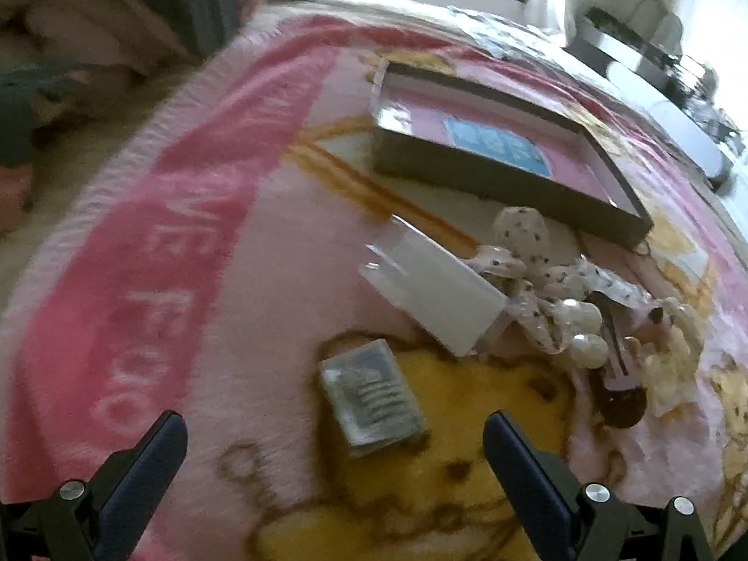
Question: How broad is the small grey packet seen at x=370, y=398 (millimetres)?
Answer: 34 millimetres

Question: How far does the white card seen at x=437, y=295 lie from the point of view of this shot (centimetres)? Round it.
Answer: 19 centimetres

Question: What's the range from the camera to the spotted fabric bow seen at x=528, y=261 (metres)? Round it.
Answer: 0.21 metres

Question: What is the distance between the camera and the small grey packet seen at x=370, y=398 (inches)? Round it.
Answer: 6 inches

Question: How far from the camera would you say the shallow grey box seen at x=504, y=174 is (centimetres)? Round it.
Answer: 26 centimetres

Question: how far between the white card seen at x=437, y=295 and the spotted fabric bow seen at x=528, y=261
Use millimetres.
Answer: 80 millimetres

